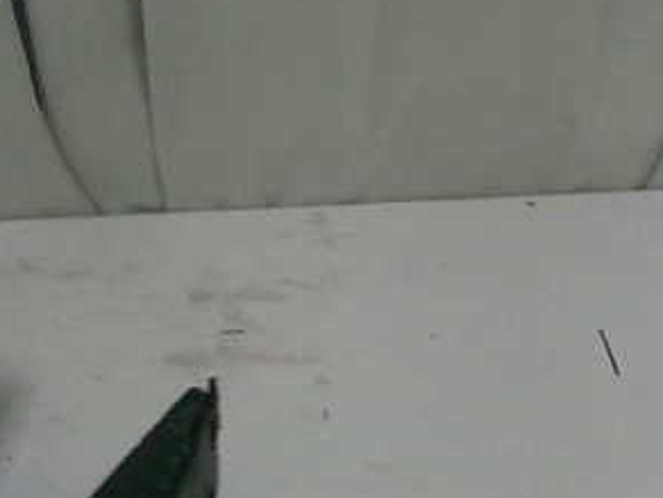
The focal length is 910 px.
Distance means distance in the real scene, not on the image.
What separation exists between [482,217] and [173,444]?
54.2cm

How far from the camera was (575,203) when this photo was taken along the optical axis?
0.626 metres

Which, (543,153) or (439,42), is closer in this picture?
(439,42)

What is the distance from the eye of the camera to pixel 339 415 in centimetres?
46.8

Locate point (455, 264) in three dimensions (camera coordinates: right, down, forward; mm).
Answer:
(78, 10, 571)

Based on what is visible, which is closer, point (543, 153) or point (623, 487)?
point (623, 487)

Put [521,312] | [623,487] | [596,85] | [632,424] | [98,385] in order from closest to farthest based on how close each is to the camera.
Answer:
[623,487], [632,424], [98,385], [521,312], [596,85]

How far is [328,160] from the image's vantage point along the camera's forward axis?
0.607 meters

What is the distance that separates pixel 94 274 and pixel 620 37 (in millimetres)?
361

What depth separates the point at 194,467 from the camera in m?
0.092

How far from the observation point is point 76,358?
0.513 metres

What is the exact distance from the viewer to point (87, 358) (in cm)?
51.2

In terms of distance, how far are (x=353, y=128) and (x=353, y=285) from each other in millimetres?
105

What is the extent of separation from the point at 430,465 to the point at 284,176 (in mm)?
248

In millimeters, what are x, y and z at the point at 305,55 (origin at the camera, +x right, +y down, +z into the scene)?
(-16, -118, 549)

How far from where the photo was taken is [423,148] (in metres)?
0.602

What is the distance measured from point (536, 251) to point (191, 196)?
0.772 feet

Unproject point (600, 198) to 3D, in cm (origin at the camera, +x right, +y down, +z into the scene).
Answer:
(19.0, -3.5, 63.0)

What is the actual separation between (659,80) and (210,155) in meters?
0.296

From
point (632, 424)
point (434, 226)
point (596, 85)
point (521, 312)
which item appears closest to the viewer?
point (632, 424)

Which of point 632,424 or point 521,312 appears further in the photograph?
point 521,312

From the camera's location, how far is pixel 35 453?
1.487ft

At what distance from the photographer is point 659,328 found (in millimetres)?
511
